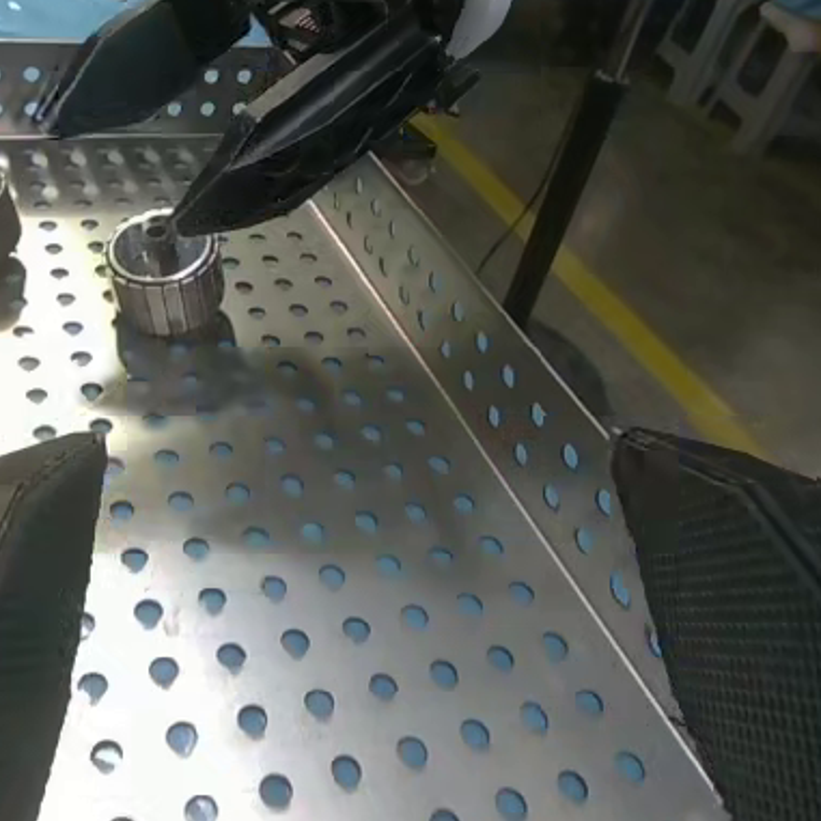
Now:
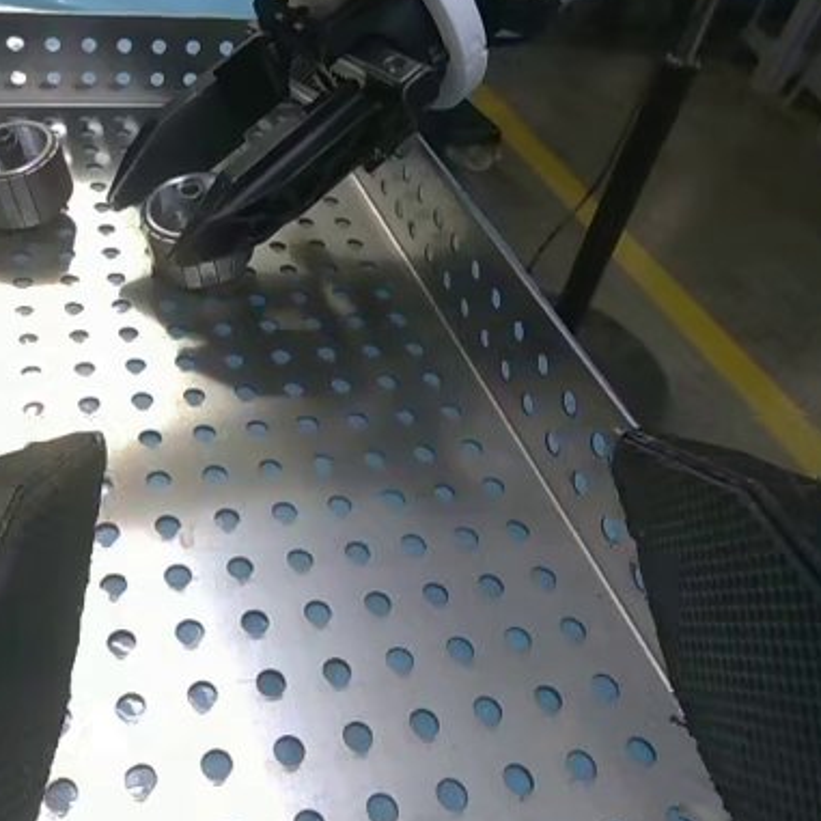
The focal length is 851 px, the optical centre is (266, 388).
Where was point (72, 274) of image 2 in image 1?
[24, 325]
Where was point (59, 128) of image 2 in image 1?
[2, 162]
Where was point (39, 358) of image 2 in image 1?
out of view
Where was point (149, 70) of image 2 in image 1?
hidden
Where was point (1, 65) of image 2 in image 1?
out of view
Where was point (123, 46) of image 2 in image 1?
hidden
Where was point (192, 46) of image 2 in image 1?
hidden
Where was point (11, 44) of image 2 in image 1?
out of view
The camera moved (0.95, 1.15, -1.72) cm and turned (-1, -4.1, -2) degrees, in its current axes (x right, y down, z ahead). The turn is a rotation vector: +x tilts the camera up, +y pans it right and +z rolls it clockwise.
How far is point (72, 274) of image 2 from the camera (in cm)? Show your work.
Match in image 1: (24, 325)
Lens distortion: small
With the camera's turn undone = (24, 325) rotated by (1, 4.1, 2) degrees = (91, 304)
Disparity in y = 304 - 274 = 30 px
Pixels from centre = 304 - 388 = -84 px
Depth = (focal length * move down - pixels from centre * move ahead) / disparity = (851 * 1.15 - (-84) * (-1.72)) / 30 = (978.65 - 144.48) / 30 = 834.17 / 30 = 27.8 cm
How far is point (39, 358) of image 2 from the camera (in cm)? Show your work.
Match in image 1: out of view, so can't triangulate
Estimated depth ~ 24.8 cm
